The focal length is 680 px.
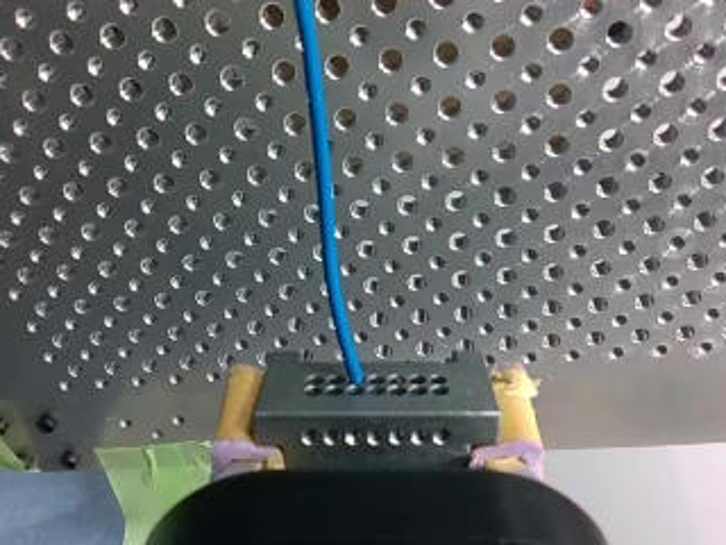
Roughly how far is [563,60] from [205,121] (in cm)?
13.7

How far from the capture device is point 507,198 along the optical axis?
0.29 metres

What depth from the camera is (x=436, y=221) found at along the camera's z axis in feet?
0.97

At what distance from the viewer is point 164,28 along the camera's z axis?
0.824 feet

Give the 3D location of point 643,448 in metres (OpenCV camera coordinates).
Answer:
(0.151, 0.095, 0.365)

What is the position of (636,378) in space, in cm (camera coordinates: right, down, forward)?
(13.5, 5.2, 33.7)

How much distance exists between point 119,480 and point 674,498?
320mm

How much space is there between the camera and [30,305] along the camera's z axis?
33.0 cm

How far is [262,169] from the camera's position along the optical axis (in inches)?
11.19

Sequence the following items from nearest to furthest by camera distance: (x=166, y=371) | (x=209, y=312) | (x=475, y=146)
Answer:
(x=475, y=146) → (x=209, y=312) → (x=166, y=371)

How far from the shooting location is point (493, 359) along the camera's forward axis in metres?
0.34

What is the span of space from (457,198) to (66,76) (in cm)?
16.1

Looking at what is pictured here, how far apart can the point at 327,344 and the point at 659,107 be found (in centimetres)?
17.7

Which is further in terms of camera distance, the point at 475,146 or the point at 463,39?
the point at 475,146

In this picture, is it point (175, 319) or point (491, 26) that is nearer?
point (491, 26)

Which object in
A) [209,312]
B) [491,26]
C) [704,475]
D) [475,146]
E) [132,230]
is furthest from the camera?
[704,475]

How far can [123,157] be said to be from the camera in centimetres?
28.2

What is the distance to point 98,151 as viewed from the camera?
0.923 ft

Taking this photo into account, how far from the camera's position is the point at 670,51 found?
0.24 metres

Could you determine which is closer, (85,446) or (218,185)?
(218,185)

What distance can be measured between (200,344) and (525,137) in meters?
0.18

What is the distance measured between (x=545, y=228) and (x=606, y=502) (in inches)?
7.66

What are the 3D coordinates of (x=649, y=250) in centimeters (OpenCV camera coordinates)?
(12.4, -0.9, 29.5)
